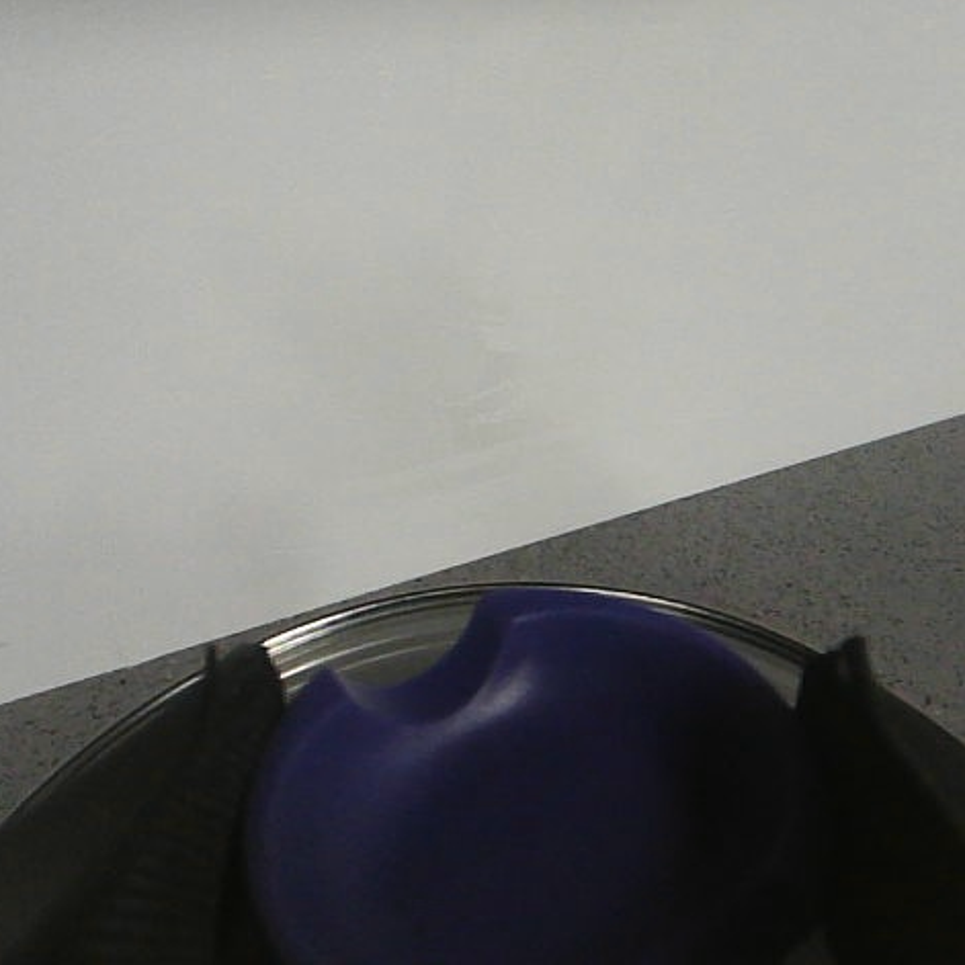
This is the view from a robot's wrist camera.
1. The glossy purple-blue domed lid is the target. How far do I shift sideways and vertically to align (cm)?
Right 0.5 cm; down 0.7 cm.
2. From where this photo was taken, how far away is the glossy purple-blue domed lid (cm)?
11.6 cm.
